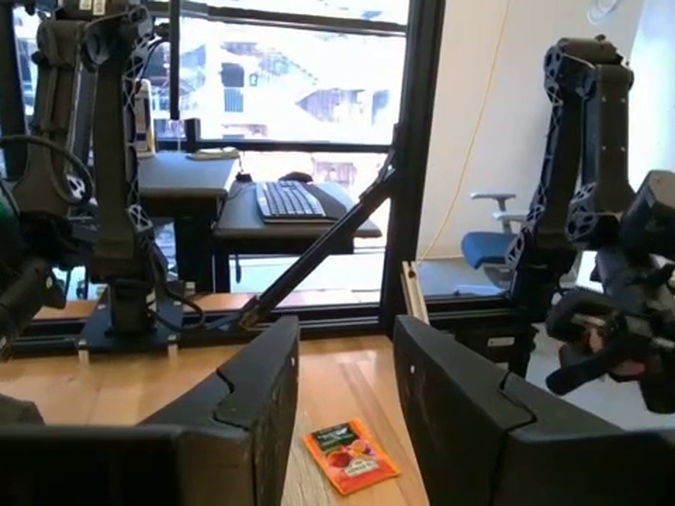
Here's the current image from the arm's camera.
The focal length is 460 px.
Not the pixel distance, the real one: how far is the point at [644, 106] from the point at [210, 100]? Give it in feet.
8.0

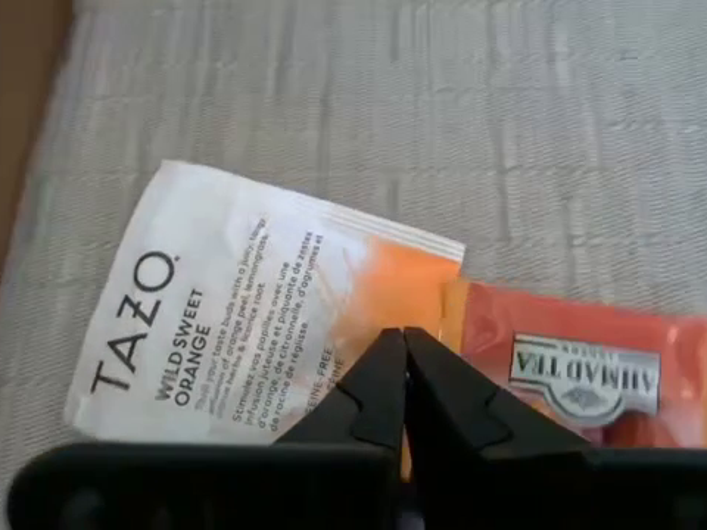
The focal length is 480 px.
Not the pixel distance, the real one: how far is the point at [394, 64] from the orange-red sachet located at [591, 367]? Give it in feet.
0.3

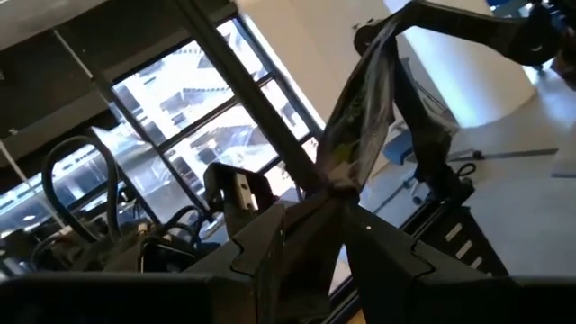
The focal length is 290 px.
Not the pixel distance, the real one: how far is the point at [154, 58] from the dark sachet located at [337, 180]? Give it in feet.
10.6

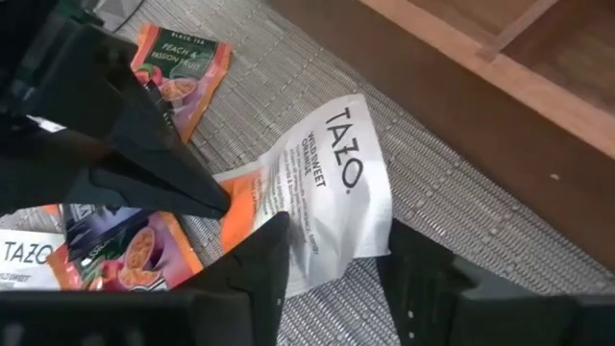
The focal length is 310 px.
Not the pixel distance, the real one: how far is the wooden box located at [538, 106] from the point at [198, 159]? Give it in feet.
0.4

